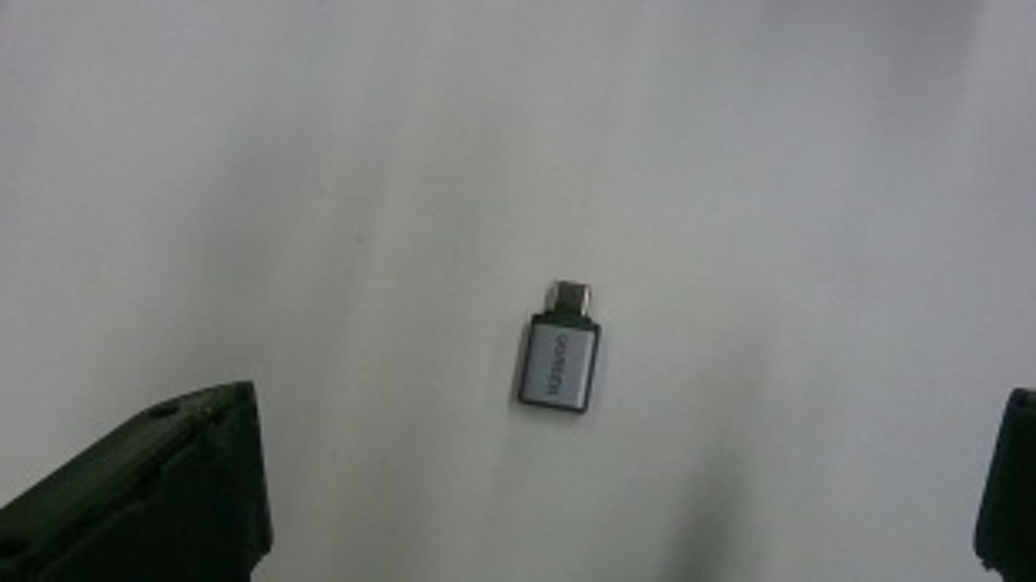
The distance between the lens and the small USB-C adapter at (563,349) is 15 centimetres.
